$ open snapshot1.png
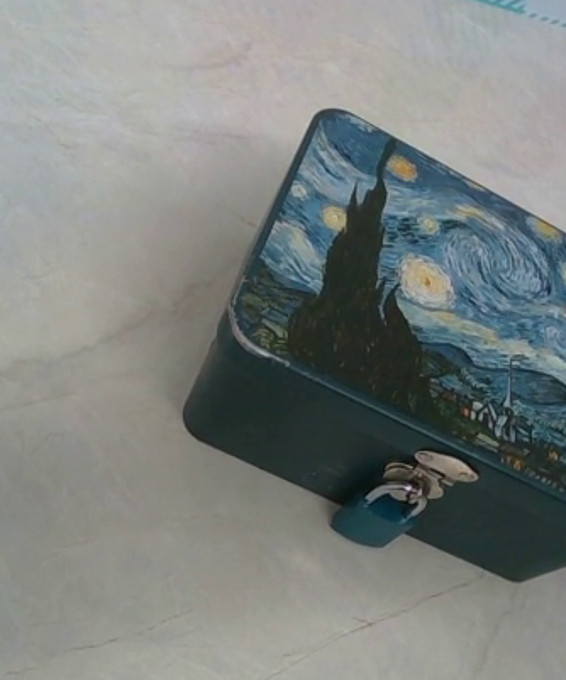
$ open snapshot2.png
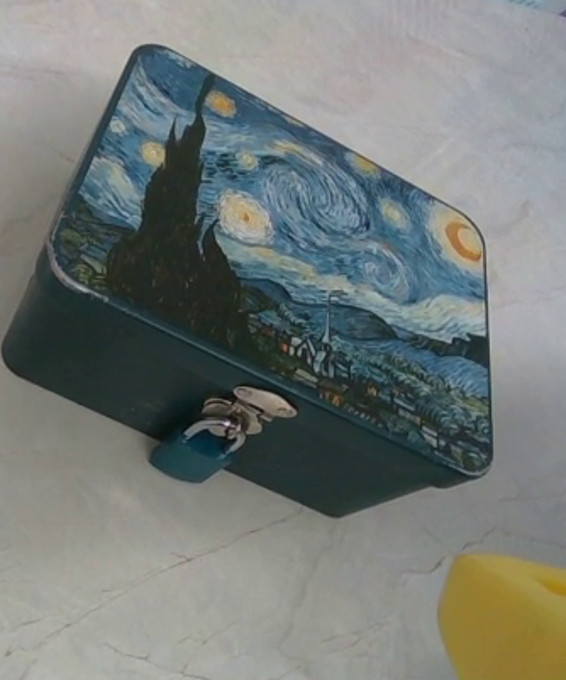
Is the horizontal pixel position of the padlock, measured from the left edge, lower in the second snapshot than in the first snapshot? yes
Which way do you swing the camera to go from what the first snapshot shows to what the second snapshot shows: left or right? right
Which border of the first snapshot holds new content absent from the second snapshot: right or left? left
